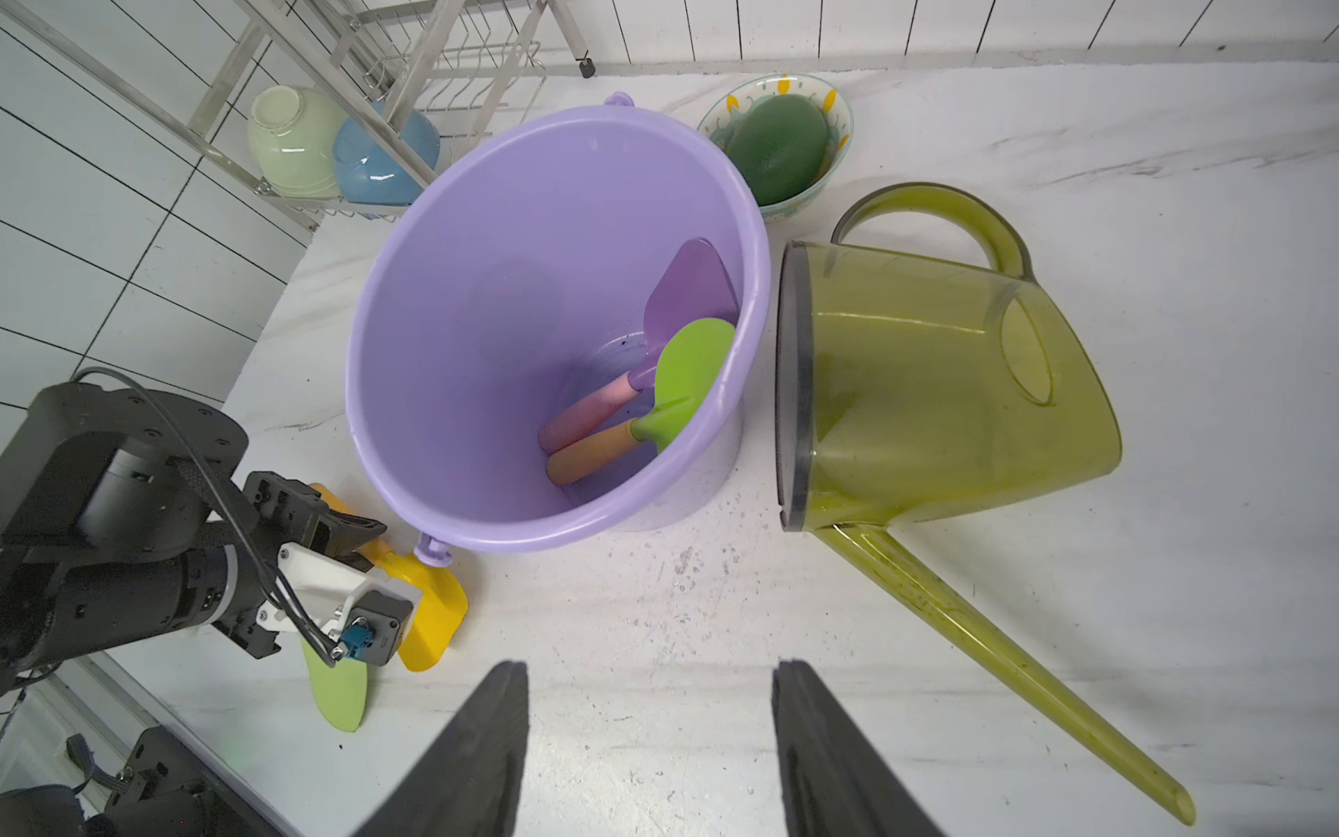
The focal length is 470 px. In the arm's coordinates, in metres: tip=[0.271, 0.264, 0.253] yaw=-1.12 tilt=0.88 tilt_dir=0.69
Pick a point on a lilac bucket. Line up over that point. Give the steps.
Lilac bucket: at (471, 217)
Going straight down, the gripper lands at: (754, 642)
Gap right in the picture: about -0.133 m
Gap up in the picture: about 0.212 m
Picture right, in the arm's axes = (cos(yaw), sin(yaw)) = (cos(-1.12), sin(-1.12)) = (0.436, -0.900)
Picture up, in the arm's axes = (-sin(yaw), cos(yaw)) = (0.900, 0.436)
Move = gap right * picture right + gap up * picture up = -0.133 * (0.436, -0.900) + 0.212 * (0.900, 0.436) = (0.133, 0.212) m
Goal = tip + move = (0.271, 0.264) + (0.133, 0.212) = (0.404, 0.476) m
Distance to move = sqrt(0.133^2 + 0.212^2) = 0.250 m
Lined up before moving (within 0.02 m)? 0.250 >= 0.02, so no
